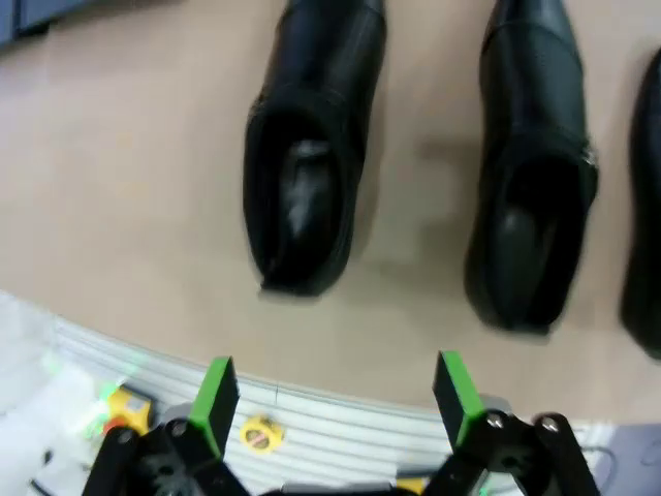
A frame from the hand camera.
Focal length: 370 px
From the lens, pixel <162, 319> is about 356 mm away.
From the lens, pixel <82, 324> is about 387 mm away.
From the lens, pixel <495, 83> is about 215 mm away.
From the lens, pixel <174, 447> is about 87 mm away.
